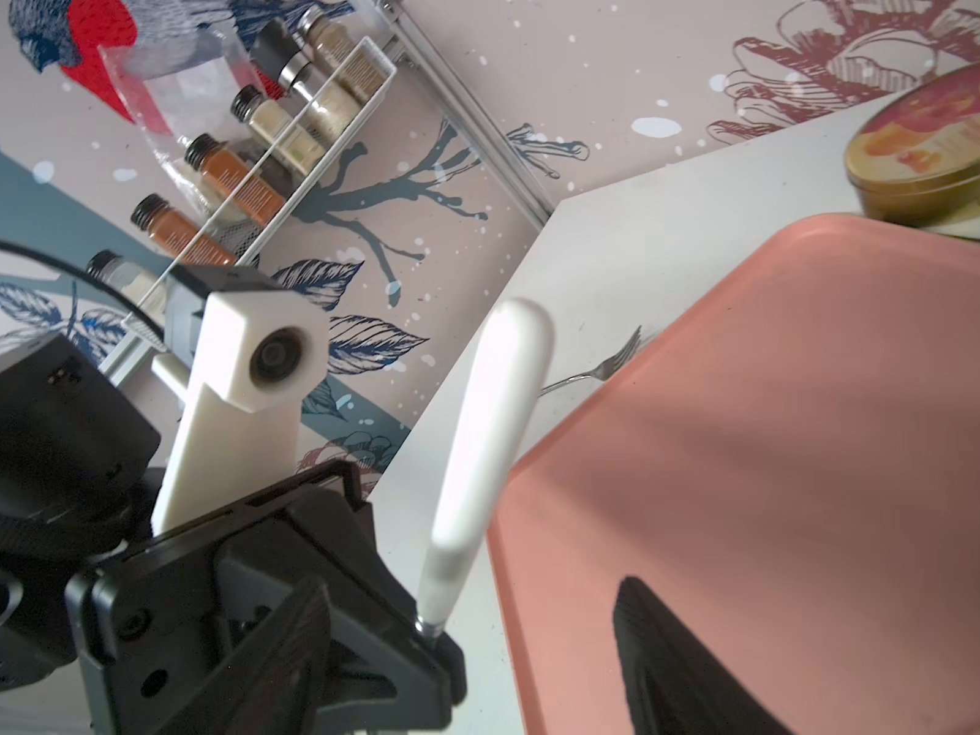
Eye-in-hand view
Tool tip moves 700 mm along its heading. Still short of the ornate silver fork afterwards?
nope
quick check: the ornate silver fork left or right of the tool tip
right
